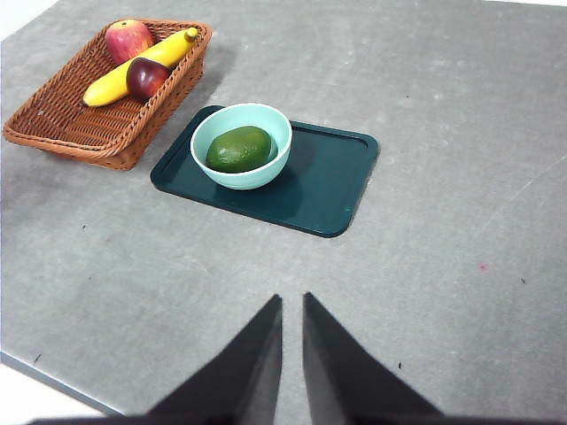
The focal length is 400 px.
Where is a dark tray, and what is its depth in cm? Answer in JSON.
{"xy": [312, 198], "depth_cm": 47.8}
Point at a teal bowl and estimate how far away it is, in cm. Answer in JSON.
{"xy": [260, 115], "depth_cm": 49.3}
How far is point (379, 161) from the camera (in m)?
0.506
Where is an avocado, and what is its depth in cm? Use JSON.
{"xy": [241, 150], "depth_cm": 46.3}
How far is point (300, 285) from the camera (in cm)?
41.5
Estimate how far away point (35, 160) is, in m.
0.581
